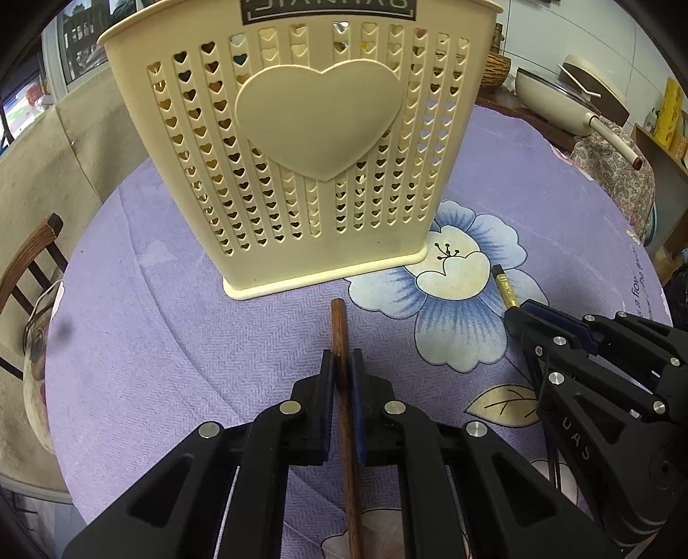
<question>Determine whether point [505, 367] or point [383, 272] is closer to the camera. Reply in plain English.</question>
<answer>In this photo, of point [505, 367] and point [383, 272], the one closer to the camera is point [505, 367].</answer>
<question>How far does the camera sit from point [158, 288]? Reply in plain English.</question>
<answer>The camera is separated from point [158, 288] by 15.4 centimetres.</answer>
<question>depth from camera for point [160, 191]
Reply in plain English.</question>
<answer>Looking through the camera, point [160, 191] is about 22.3 centimetres away.</answer>
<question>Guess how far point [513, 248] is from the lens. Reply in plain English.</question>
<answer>Point [513, 248] is at a depth of 17.2 centimetres.</answer>
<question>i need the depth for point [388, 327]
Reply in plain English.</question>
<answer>Point [388, 327] is at a depth of 14.1 centimetres.</answer>
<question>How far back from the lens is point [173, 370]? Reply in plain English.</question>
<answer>In this image, the depth of point [173, 370] is roughly 12.3 centimetres.</answer>
